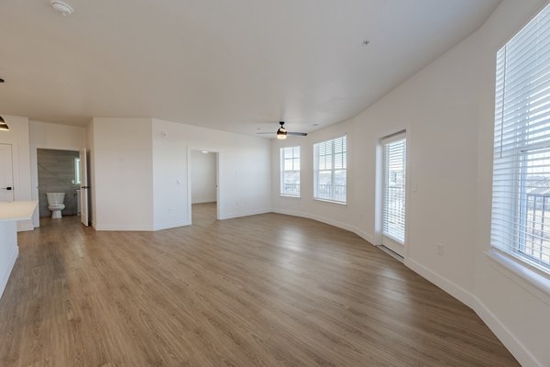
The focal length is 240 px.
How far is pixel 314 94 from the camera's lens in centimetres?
392

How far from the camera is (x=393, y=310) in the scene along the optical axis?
237cm

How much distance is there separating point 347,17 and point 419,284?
3034mm

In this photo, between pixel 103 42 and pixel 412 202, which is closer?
pixel 103 42

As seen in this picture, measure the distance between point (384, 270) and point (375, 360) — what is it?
185cm

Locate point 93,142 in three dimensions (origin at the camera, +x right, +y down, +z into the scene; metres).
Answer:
(-4.24, -0.95, 5.55)

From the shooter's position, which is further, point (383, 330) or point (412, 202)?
point (412, 202)

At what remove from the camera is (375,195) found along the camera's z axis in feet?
14.8

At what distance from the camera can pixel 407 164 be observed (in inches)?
135

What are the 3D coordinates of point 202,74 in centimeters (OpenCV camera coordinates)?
(-97, -145, 316)

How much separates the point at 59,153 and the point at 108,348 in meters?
8.61

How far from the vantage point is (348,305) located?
2.47 metres

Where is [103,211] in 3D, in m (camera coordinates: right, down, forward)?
(-4.11, 0.67, 5.67)

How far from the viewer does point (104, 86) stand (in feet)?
11.8

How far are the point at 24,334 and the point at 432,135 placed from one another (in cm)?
460

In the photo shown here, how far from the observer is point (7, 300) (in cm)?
255

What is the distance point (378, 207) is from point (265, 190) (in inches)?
183

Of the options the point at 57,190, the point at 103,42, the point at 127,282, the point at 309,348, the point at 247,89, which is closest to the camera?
the point at 309,348

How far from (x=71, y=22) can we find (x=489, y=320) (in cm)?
453

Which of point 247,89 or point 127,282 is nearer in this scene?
point 127,282

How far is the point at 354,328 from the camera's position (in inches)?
82.5

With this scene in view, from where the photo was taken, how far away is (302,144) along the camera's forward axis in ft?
25.0

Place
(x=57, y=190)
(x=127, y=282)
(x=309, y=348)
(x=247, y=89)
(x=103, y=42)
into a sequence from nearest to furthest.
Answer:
1. (x=309, y=348)
2. (x=103, y=42)
3. (x=127, y=282)
4. (x=247, y=89)
5. (x=57, y=190)
